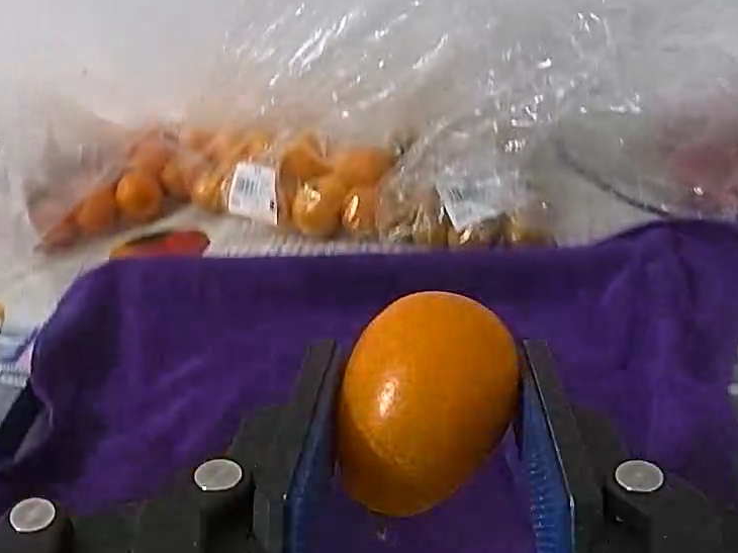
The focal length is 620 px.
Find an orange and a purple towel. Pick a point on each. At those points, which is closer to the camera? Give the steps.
Orange: at (430, 377), depth ≈ 9.9 cm
Purple towel: at (155, 354), depth ≈ 32.9 cm
Depths: 9.9 < 32.9
Answer: orange
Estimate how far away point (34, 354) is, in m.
0.290
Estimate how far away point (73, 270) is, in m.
0.420
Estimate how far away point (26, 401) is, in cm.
27.2
